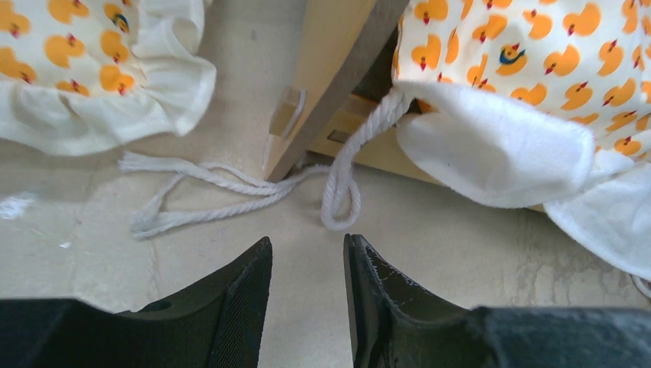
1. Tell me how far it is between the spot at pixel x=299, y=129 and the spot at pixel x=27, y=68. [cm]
I get 13.5 cm.
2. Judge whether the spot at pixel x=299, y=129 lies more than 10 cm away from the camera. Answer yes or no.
yes
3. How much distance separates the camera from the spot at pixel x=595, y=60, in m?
Roughly 0.165 m from the viewpoint.
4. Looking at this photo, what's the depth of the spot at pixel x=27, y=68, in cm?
I'd estimate 15.8 cm.
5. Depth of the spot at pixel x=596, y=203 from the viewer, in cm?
Looks like 20.6 cm.
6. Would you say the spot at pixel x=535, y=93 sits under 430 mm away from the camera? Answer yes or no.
yes
